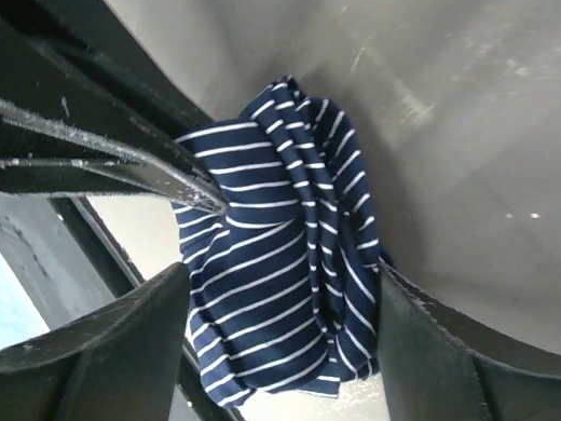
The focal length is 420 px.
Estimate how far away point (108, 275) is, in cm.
27.9
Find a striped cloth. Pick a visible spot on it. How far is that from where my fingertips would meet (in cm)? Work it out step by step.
Where the fingertips would meet: pixel (279, 272), depth: about 14.9 cm
Striped cloth: pixel (284, 268), depth: about 13.5 cm
Ahead = object depth - fingertip depth = 13.5 - 14.9 = -1.4 cm
Right of the fingertips: about 0.2 cm
Down from the fingertips: about -0.3 cm
Distance = sqrt(ahead^2 + right^2 + down^2) = sqrt((-1.4)^2 + 0.2^2 + (-0.3)^2) = 1.4 cm
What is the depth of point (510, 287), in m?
0.127
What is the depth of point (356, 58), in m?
0.132
